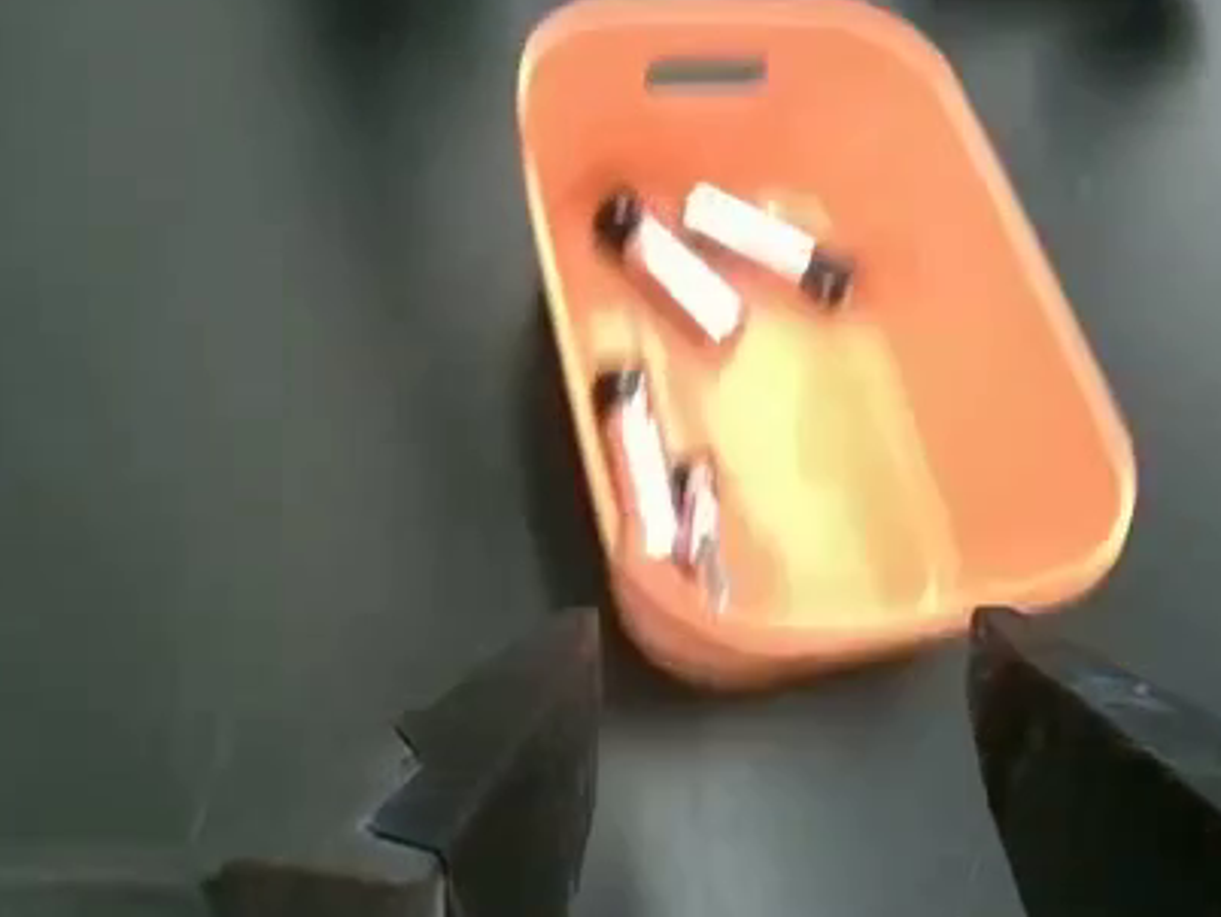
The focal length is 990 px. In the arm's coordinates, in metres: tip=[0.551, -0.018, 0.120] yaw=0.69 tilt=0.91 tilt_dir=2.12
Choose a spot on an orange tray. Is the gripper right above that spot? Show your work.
Orange tray: pixel (824, 390)
Going straight down, the gripper lands at: (634, 851)
Error right in the picture: about 0.048 m
Error up in the picture: about 0.119 m
Picture right, in the arm's axes = (cos(yaw), sin(yaw)) = (cos(0.69), sin(0.69)) = (0.771, 0.637)
Picture up, in the arm's axes = (-sin(yaw), cos(yaw)) = (-0.637, 0.771)
Move = error right * picture right + error up * picture up = 0.048 * (0.771, 0.637) + 0.119 * (-0.637, 0.771) = (-0.039, 0.122) m
Target = tip + move = (0.551, -0.018) + (-0.039, 0.122) = (0.512, 0.104) m
Distance to move = sqrt((-0.039)^2 + 0.122^2) = 0.128 m
Lined up (within 0.02 m)? 0.128 >= 0.02, so no
